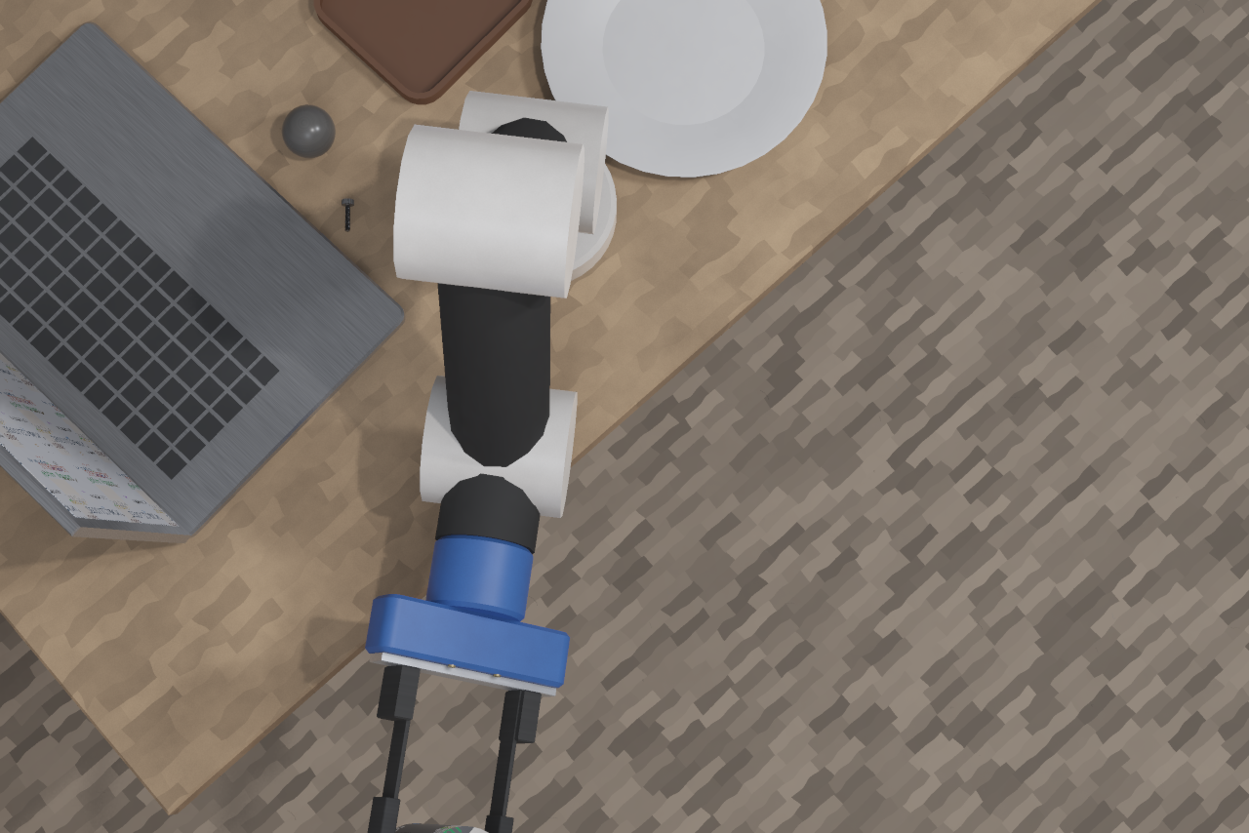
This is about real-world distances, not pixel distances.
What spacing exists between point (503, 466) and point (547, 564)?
0.996m

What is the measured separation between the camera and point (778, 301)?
2.230m

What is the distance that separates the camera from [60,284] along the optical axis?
1.329 metres

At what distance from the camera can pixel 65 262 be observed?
1332 millimetres

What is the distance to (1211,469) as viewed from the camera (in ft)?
7.190

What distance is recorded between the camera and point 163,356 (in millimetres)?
1319

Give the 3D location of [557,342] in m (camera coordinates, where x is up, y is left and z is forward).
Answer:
(0.055, 0.050, 1.335)

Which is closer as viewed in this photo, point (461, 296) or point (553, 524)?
point (461, 296)

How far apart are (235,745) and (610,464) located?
0.964 m

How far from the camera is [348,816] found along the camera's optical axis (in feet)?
6.942

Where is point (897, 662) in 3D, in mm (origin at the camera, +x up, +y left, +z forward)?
(-295, -327, 2149)

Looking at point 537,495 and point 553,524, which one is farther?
point 553,524

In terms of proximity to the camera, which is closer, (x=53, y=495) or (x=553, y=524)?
(x=53, y=495)

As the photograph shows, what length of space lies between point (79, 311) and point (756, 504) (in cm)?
104.3

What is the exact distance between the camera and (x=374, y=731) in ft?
7.001

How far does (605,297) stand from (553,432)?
188 millimetres

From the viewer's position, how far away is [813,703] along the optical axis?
2140 millimetres
